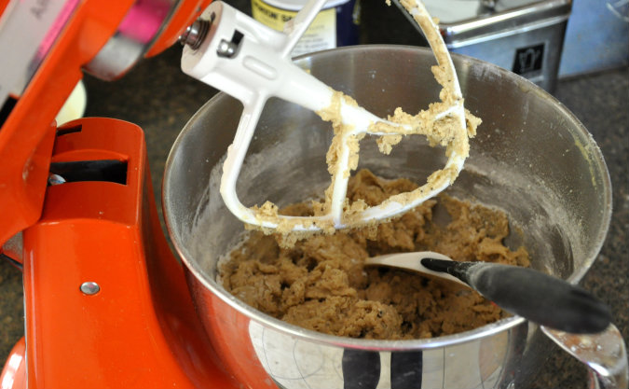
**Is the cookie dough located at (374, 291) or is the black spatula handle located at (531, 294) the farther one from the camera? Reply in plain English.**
Of the cookie dough located at (374, 291) and the black spatula handle located at (531, 294), the camera is farther from the cookie dough.

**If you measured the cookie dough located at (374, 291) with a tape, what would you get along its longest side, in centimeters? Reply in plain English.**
The true length of the cookie dough located at (374, 291), not its pixel size, is 18.0 centimeters.

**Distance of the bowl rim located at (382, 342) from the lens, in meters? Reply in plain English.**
The depth of the bowl rim located at (382, 342) is 0.476 meters.

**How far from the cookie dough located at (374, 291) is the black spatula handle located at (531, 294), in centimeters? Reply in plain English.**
A straight line from the black spatula handle located at (531, 294) to the cookie dough located at (374, 291) would be 17.6 centimeters long.

